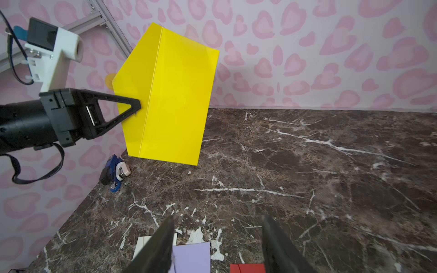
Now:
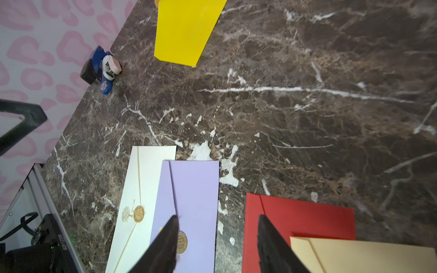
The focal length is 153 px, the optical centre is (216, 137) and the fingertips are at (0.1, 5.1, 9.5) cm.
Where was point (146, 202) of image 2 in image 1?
out of view
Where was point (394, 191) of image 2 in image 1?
[305, 248]
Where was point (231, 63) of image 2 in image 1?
[213, 172]
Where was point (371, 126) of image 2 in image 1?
[289, 211]
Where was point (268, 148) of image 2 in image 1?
[240, 229]
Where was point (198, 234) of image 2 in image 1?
out of view
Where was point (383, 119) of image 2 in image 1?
[293, 206]
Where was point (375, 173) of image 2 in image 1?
[295, 239]
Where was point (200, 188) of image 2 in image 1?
[197, 266]
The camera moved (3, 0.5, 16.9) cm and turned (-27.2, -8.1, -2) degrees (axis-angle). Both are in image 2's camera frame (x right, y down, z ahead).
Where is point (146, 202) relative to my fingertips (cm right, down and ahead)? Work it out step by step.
Same point in image 1: out of view, so can't triangulate
Depth: about 26.4 cm
Right of the camera: about -12.2 cm
Down from the camera: about 10.6 cm
From the fingertips = (right, down, depth) - fingertips = (-12.2, 10.6, 26.4) - (0.1, 5.1, 9.5) = (-12.3, 5.5, 16.9) cm
Is that point where the fingertips would close? no
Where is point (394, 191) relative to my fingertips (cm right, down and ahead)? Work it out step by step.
Same point in image 1: (305, 248)
Lens distortion: small
Without the rotation = (305, 248) rotated by (27.2, 8.1, 2) degrees = (313, 168)
Shift in x = 313 - 394 = -81 px
Pixels from centre = 313 - 216 = 97 px
Depth = (focal length * move right - pixels from centre * move ahead) / shift = (153 * 3 - 97 * 16.9) / (-81) = (459 - 1639.3) / (-81) = -1180.3 / (-81) = 14.6 cm
Right of the camera: about 17.0 cm
Down from the camera: about 4.9 cm
From the fingertips = (right, down, depth) - fingertips = (17.0, 4.9, 14.6) - (0.1, 5.1, 9.5) = (16.9, -0.2, 5.1) cm
Is that point where the fingertips would close? no
